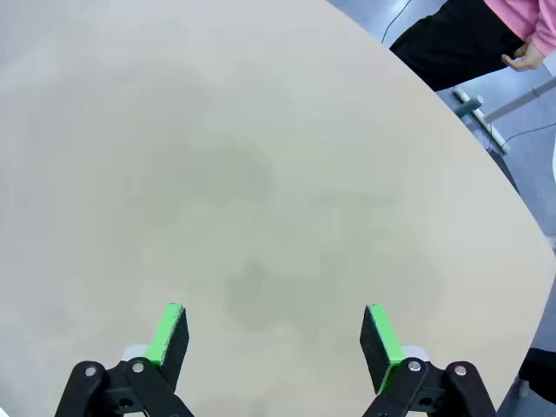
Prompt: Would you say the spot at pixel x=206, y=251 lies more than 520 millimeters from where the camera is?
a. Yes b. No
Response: b

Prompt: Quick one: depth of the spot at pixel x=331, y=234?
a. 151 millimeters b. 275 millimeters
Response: b

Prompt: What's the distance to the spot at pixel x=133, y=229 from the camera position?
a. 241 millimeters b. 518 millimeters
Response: a

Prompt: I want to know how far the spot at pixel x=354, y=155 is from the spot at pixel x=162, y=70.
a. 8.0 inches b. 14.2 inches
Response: a

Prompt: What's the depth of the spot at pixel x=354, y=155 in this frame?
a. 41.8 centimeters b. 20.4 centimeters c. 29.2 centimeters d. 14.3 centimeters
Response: c

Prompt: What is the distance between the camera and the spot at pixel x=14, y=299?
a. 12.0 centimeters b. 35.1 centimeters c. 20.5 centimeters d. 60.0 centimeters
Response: c

